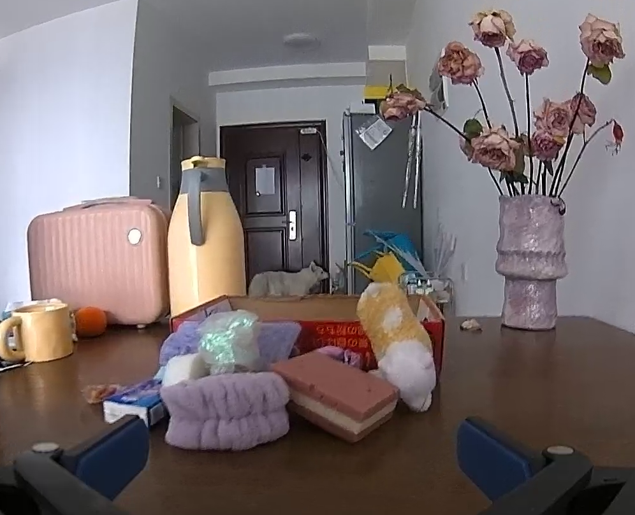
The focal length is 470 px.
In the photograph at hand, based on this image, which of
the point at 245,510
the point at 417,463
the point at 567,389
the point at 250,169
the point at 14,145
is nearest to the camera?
the point at 245,510

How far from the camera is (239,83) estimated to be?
4783 mm

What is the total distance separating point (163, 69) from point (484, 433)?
12.900 feet

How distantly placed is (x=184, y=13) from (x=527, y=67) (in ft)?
11.101

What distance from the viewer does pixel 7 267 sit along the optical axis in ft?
9.923

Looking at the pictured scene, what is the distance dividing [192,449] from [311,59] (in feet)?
15.342

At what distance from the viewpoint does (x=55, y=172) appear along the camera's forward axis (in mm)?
2966

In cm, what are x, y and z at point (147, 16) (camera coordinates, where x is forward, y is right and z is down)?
(306.8, -124.2, -184.3)

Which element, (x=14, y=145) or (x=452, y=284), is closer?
(x=452, y=284)

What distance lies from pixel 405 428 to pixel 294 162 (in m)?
4.875

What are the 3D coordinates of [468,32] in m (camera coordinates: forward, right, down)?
(1.805, 0.646, -0.982)

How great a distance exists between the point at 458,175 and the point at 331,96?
10.179 ft

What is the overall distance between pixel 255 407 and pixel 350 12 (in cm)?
371.7

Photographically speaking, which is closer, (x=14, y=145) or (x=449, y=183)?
(x=449, y=183)

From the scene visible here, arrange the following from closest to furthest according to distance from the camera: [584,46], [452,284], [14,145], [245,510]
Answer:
[245,510], [584,46], [452,284], [14,145]

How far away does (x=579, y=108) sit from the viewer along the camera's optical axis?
0.679 m

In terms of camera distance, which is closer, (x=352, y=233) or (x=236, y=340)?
(x=236, y=340)

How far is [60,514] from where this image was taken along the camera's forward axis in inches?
2.29

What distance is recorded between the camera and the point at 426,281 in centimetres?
239.1

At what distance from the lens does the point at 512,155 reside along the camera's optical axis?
26.20 inches

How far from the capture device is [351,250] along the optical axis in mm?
3462

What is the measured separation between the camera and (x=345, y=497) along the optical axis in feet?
0.921

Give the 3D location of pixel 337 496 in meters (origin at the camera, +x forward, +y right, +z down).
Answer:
(0.283, 0.014, 0.156)
